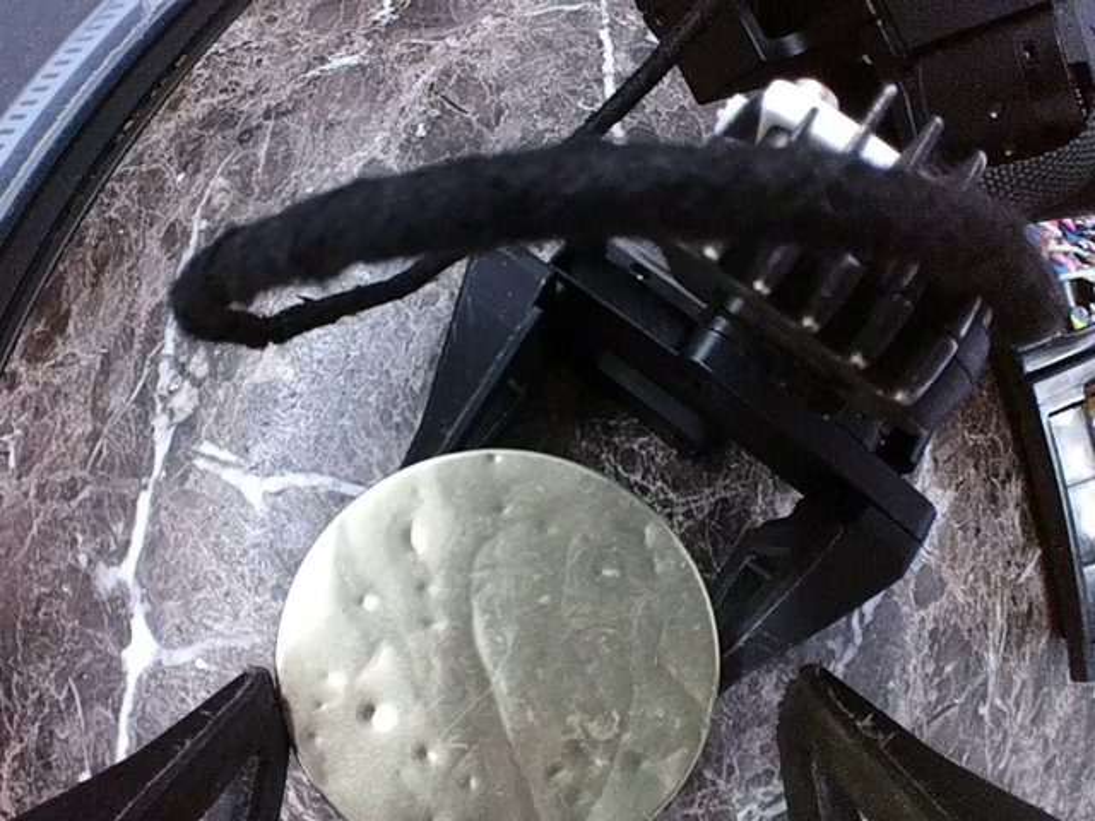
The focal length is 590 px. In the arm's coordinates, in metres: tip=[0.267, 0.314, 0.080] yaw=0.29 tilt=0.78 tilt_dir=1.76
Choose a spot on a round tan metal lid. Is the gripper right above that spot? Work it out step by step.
Round tan metal lid: pixel (500, 649)
Going straight down, the gripper lands at: (532, 708)
Offset right in the picture ≈ -0.005 m
Offset up in the picture ≈ 0.011 m
Picture right, in the arm's axes = (cos(yaw), sin(yaw)) = (cos(0.29), sin(0.29)) = (0.958, 0.286)
Picture up, in the arm's axes = (-sin(yaw), cos(yaw)) = (-0.286, 0.958)
Move = offset right × picture right + offset up × picture up = -0.005 × (0.958, 0.286) + 0.011 × (-0.286, 0.958) = (-0.008, 0.009) m
Goal = tip + move = (0.267, 0.314) + (-0.008, 0.009) = (0.259, 0.323) m
Length of the move = √((-0.008)² + 0.009²) = 0.012 m
Lined up (within 0.02 m)? 0.012 < 0.02, so yes
